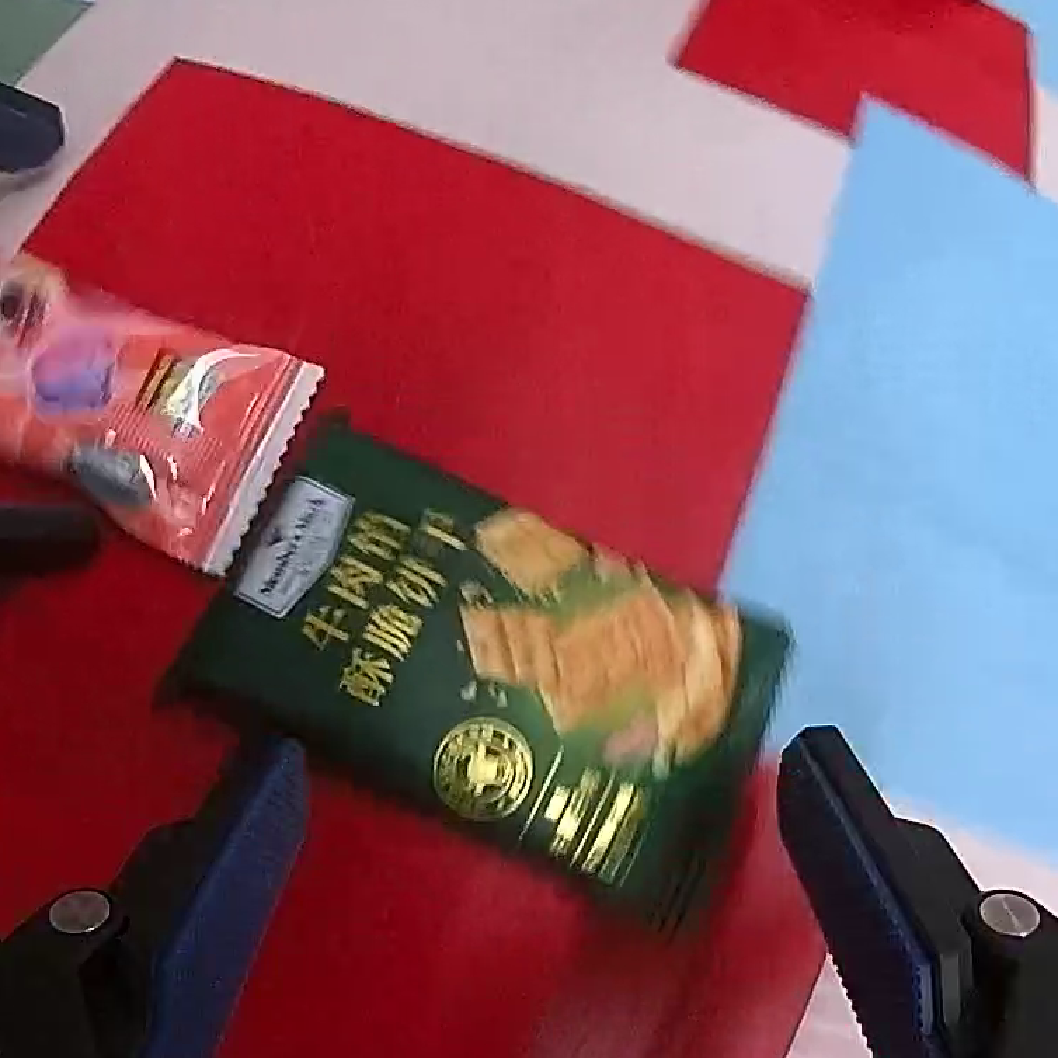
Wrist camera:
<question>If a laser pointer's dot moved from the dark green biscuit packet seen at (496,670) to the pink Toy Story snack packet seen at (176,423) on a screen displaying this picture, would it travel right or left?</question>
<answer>Left.</answer>
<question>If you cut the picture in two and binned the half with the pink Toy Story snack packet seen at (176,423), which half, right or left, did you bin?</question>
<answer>Left.</answer>
